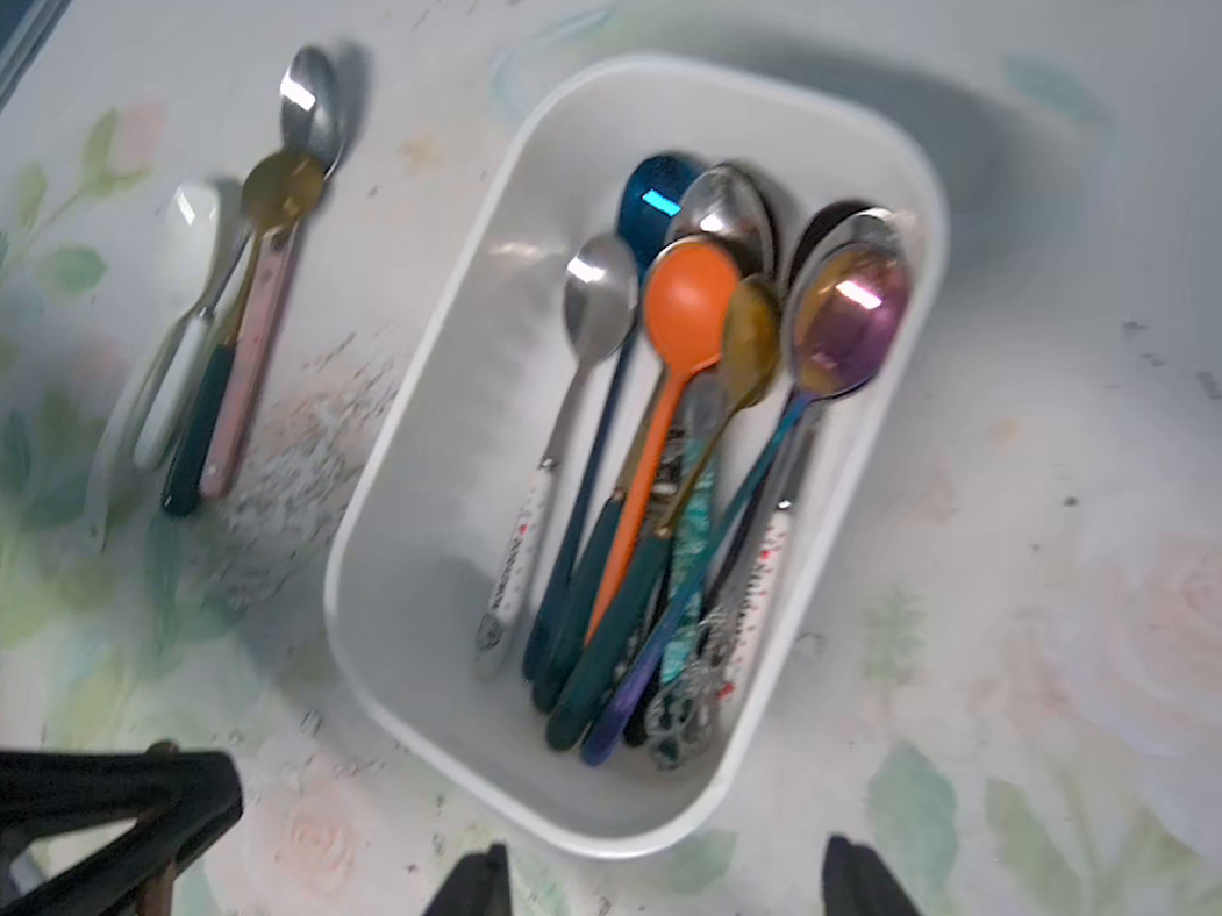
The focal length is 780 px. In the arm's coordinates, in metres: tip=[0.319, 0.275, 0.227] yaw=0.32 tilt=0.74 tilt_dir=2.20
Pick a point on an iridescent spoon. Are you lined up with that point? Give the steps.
Iridescent spoon: pixel (856, 295)
Where the gripper would land if lowered straight down: (797, 707)
Gap right in the image ~ 0.030 m
Gap up in the image ~ 0.136 m
Image right, in the arm's axes = (cos(yaw), sin(yaw)) = (cos(0.32), sin(0.32)) = (0.949, 0.315)
Image up, in the arm's axes = (-sin(yaw), cos(yaw)) = (-0.315, 0.949)
Move = gap right * image right + gap up * image up = 0.030 * (0.949, 0.315) + 0.136 * (-0.315, 0.949) = (-0.014, 0.139) m
Target = tip + move = (0.319, 0.275) + (-0.014, 0.139) = (0.305, 0.414) m
Distance to move = sqrt((-0.014)**2 + 0.139**2) = 0.140 m
Lined up (within 0.02 m)? 0.140 >= 0.02, so no
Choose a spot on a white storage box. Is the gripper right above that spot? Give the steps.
White storage box: pixel (467, 426)
Where the gripper would land if lowered straight down: (797, 707)
Gap right in the image ~ -0.134 m
Gap up in the image ~ 0.105 m
Image right, in the arm's axes = (cos(yaw), sin(yaw)) = (cos(0.32), sin(0.32)) = (0.949, 0.315)
Image up, in the arm's axes = (-sin(yaw), cos(yaw)) = (-0.315, 0.949)
Move = gap right * image right + gap up * image up = -0.134 * (0.949, 0.315) + 0.105 * (-0.315, 0.949) = (-0.160, 0.057) m
Target = tip + move = (0.319, 0.275) + (-0.160, 0.057) = (0.159, 0.332) m
Distance to move = sqrt((-0.160)**2 + 0.057**2) = 0.170 m
Lined up (within 0.02 m)? 0.170 >= 0.02, so no
